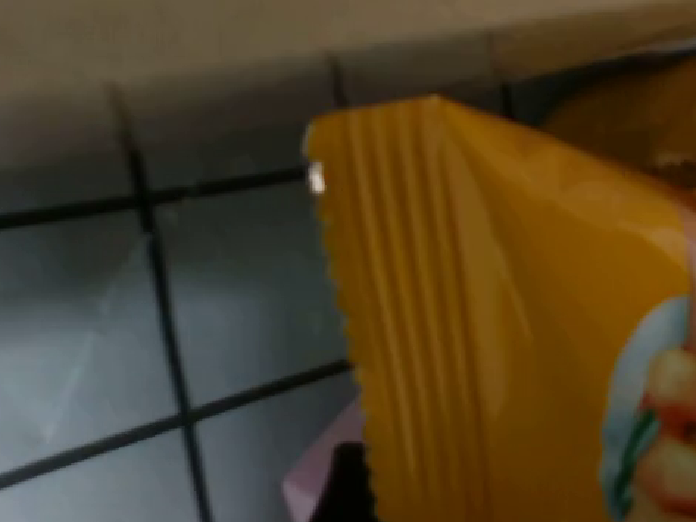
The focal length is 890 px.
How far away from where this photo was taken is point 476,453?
0.278ft

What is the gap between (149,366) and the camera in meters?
0.163

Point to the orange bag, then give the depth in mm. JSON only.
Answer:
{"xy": [511, 369], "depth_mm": 83}

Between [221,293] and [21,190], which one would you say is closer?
[21,190]

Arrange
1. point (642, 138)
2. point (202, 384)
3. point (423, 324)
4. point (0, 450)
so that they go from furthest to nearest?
1. point (642, 138)
2. point (202, 384)
3. point (0, 450)
4. point (423, 324)

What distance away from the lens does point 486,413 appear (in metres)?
0.084

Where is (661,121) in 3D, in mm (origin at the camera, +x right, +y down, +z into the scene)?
(70, -31, 204)

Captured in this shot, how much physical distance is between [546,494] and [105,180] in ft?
0.343

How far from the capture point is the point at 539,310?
81 millimetres

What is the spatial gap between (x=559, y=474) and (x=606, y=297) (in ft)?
0.056

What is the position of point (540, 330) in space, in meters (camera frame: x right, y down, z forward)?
(0.017, 0.006, 0.081)

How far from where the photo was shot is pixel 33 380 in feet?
0.495

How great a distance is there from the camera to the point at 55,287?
153 mm

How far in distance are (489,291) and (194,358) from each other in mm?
98

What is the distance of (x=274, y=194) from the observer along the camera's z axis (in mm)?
181

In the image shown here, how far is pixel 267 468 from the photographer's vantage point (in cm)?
17.6

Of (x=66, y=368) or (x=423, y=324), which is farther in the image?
(x=66, y=368)
